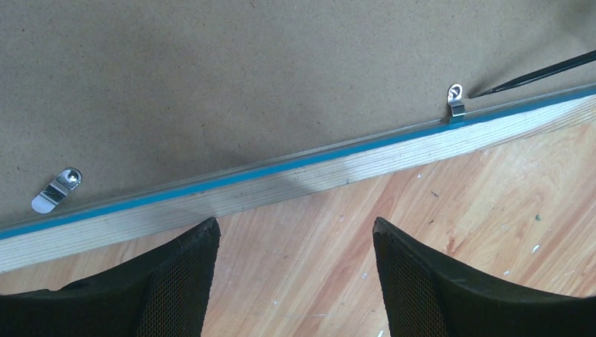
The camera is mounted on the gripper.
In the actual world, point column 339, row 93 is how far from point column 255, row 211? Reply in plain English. Close to 7.2 centimetres.
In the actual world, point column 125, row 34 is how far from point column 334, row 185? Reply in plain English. Close to 11.5 centimetres.
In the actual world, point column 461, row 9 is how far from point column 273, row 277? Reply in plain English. Close to 16.6 centimetres.
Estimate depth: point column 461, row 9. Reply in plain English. Around 15.9 centimetres.
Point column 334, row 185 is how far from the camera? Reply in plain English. Close to 17.6 centimetres.
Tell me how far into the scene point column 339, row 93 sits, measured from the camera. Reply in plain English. Somewhere near 15.9 centimetres.
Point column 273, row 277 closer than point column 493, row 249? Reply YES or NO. YES
